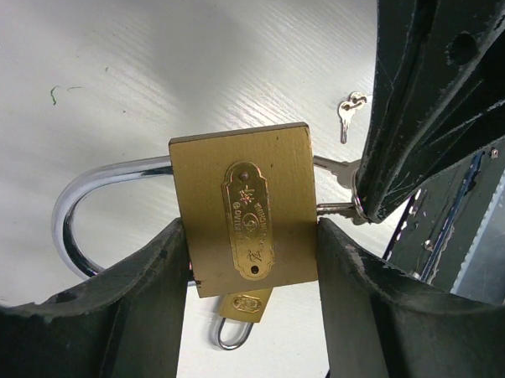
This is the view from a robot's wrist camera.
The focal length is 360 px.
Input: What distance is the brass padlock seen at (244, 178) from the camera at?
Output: 13.0 cm
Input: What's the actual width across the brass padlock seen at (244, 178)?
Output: 5.0 cm
